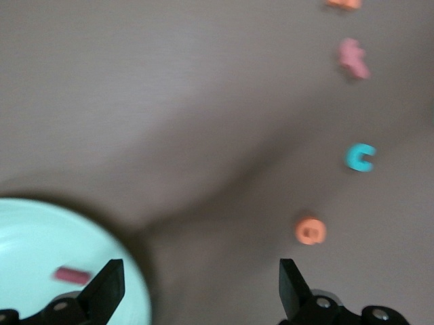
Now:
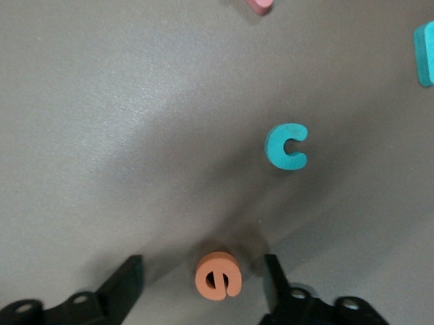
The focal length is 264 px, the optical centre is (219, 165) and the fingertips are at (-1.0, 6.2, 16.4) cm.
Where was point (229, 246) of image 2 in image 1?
[318, 214]
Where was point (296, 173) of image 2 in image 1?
[361, 173]
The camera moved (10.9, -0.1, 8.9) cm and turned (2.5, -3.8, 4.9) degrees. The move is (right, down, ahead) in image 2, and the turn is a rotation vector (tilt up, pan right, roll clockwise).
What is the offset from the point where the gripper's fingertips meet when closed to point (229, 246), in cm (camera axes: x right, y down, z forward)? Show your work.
In image 1: (318, 214)
Lens distortion: small
With the camera's turn undone = (318, 214) rotated by (-2.5, 3.8, -4.9) degrees = (344, 218)
Parallax in x = 344 − 229 = 115 px
Pixels from centre = 344 − 219 = 125 px
Depth = (focal length × move right − pixels from centre × move ahead) / parallax = (264 × 10.9 − 125 × 8.9) / 115 = (2877.6 − 1112.5) / 115 = 1765.1 / 115 = 15.3 cm
Right of the camera = (x − centre x) × depth / focal length = (229 − 219) × 15.3 / 264 = 0.6 cm
Down from the camera = (y − centre y) × depth / focal length = (246 − 165) × 15.3 / 264 = 4.7 cm
From the fingertips = (right, down, depth) − fingertips = (0.6, 4.7, 15.3) − (-1.0, 6.2, 16.4) = (1.6, -1.5, -1.1) cm
If I closed now, would that point be between the fingertips? maybe
